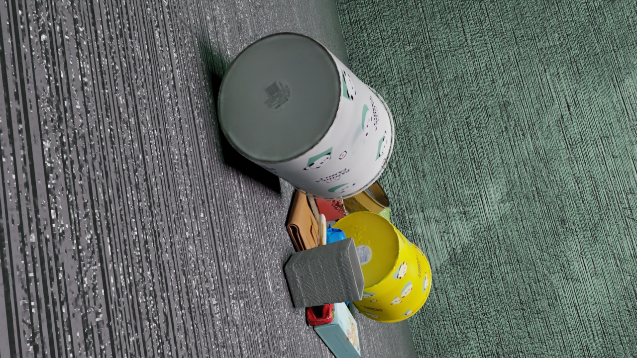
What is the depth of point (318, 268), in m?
0.73
